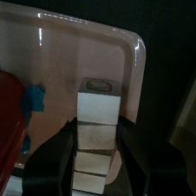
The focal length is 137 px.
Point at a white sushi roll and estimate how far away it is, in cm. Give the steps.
Location: (99, 104)
Endpoints: (77, 99), (120, 103)
Apparent span = √((120 - 77)² + (103 - 99)²) = 43 px
Real span ≈ 3.7 cm
Depth = focal length · real span / apparent span = 137 · 3.7 / 43 = 11.8 cm
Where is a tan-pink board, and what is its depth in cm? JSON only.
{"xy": [73, 39], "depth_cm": 13.7}
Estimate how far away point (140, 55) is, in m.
0.131
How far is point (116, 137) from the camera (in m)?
0.128
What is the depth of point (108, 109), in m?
0.120
